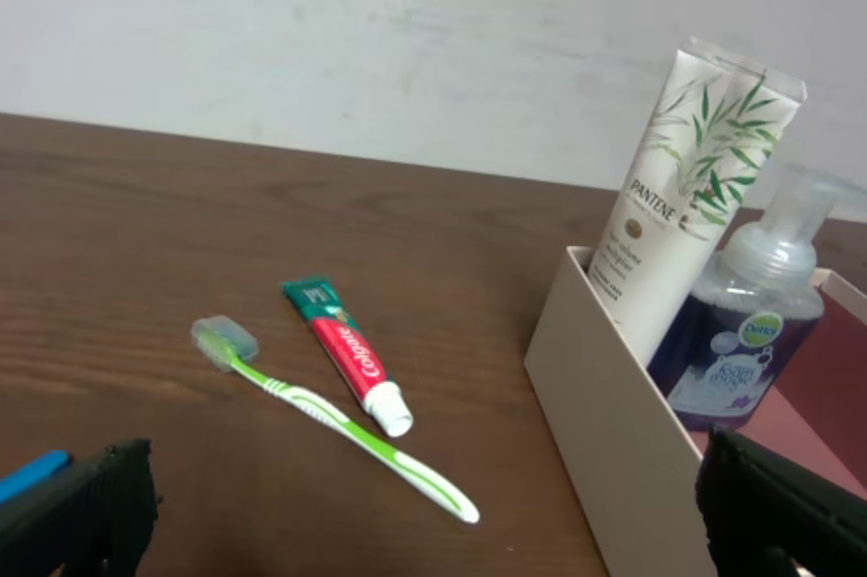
The actual length of the tube @ x=730, y=101 is close to 12.6 centimeters.
Of the toothpaste and the bottle @ x=753, y=306, the more remote from the camera is the toothpaste.
The physical width of the tube @ x=730, y=101 comes out to 5.3 centimeters.
